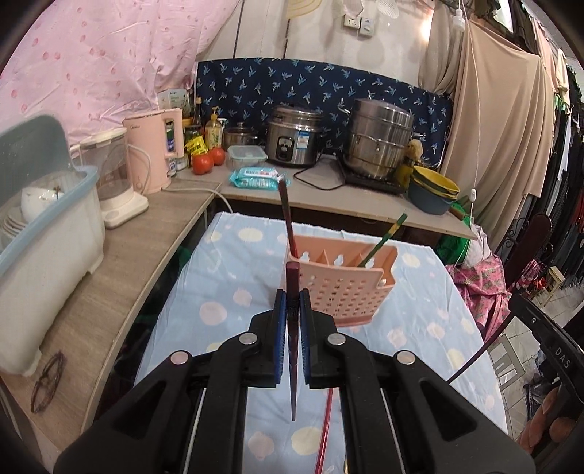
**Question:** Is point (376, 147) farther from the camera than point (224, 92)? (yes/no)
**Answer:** No.

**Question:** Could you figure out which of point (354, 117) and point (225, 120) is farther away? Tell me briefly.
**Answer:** That would be point (225, 120).

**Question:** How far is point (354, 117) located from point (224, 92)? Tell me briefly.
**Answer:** I get 71.7 cm.

